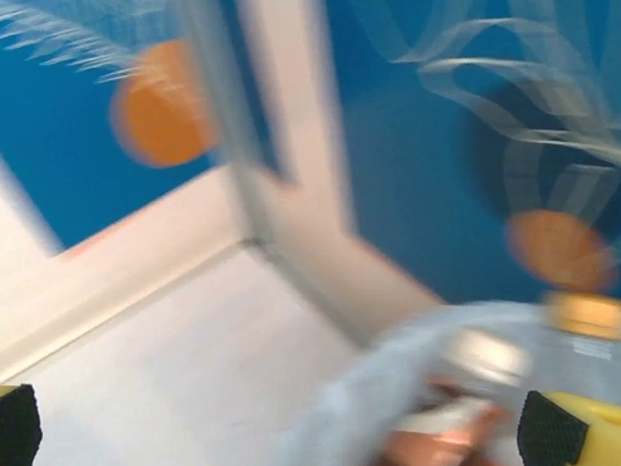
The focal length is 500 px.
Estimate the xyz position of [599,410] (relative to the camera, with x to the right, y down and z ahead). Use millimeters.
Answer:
(48, 30, 86)

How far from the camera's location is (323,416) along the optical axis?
23.9cm

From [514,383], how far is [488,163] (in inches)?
5.47

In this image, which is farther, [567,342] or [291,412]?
[291,412]

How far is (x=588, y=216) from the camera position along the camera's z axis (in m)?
0.282

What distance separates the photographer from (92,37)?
524 mm

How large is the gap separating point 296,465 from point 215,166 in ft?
1.756

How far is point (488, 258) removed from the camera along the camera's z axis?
37.0 centimetres

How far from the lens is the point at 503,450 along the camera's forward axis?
0.233 m

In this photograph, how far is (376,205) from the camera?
465mm

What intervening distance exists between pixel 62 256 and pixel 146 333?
15.1 cm

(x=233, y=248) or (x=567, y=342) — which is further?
(x=233, y=248)

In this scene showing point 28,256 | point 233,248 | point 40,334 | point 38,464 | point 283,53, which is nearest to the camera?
point 283,53

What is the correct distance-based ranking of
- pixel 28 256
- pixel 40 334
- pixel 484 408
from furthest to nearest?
pixel 40 334 → pixel 28 256 → pixel 484 408

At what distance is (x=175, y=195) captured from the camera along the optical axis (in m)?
0.684

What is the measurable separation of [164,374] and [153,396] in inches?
1.18

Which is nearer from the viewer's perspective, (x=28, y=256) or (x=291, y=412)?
(x=291, y=412)

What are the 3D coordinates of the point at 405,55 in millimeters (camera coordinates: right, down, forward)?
(62, -117, 332)

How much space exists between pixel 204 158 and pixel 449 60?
1.461ft

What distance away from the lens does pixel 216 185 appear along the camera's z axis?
0.720 meters

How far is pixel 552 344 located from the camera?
261 millimetres

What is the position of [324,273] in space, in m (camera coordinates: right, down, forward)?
(0.018, 0.054, 0.668)

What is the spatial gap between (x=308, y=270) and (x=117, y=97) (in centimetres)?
33.9
